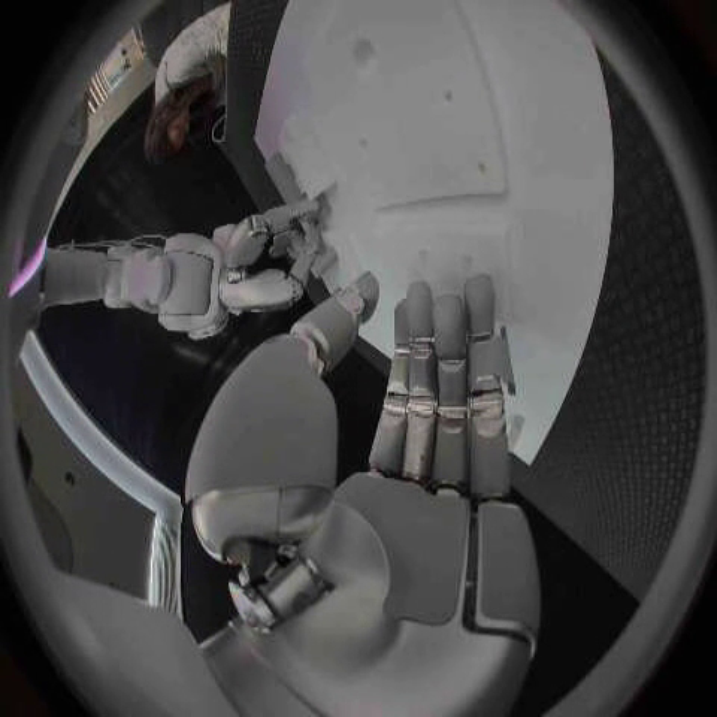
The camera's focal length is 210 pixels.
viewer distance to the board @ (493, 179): 6.8 cm
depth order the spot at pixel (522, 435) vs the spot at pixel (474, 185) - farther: the spot at pixel (522, 435)
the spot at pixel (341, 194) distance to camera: 17.3 cm
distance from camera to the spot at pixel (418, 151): 8.6 cm
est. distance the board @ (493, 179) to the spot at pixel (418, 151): 4.3 cm
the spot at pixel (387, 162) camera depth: 10.6 cm
